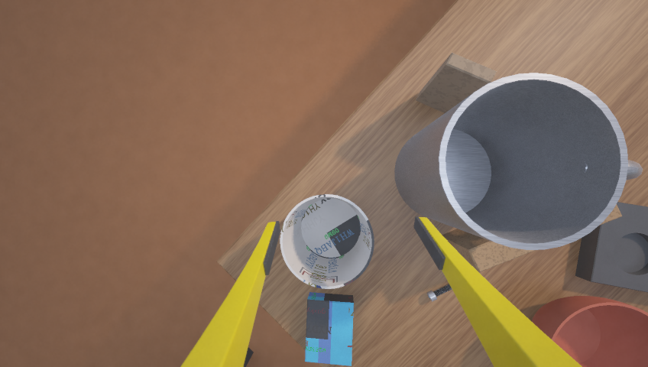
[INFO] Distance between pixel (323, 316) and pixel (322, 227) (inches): 2.9
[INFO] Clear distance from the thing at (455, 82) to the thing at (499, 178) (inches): 0.4
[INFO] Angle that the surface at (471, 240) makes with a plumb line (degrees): 0
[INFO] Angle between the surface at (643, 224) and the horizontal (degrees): 0
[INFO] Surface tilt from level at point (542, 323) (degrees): 73
